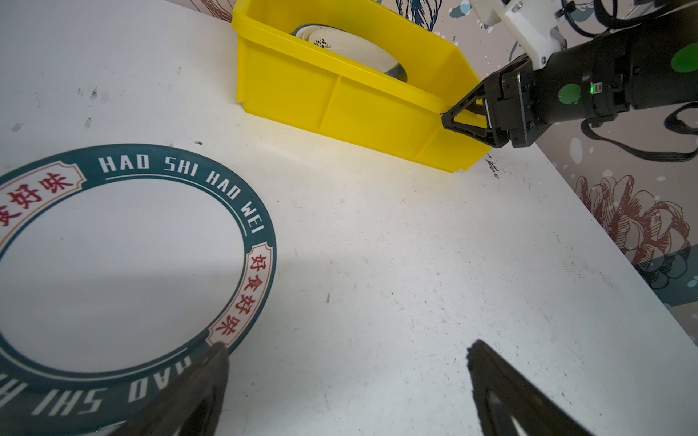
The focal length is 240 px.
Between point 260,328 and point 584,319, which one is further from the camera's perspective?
point 584,319

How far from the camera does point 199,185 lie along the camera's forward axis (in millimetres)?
215

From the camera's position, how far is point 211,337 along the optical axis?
0.160 m

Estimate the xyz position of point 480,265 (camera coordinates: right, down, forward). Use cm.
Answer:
(17.3, 6.4, 31.9)

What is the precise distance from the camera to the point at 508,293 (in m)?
0.312

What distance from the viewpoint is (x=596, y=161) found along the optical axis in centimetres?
60.7

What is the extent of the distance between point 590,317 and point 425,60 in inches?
18.90

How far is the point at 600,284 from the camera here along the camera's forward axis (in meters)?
0.414

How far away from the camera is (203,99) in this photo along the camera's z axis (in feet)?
0.922

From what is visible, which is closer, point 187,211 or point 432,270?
point 187,211

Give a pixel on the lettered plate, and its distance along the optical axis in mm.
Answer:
[113, 264], 166 mm

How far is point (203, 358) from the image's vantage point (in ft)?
0.269

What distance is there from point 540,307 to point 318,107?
1.222 ft

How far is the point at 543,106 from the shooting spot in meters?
0.221

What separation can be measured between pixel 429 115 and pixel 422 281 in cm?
19.0

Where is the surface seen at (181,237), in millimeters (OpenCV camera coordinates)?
(-129, 18, 191)

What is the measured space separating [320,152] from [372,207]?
9.4 centimetres

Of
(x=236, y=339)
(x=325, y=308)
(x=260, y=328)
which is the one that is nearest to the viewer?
(x=236, y=339)
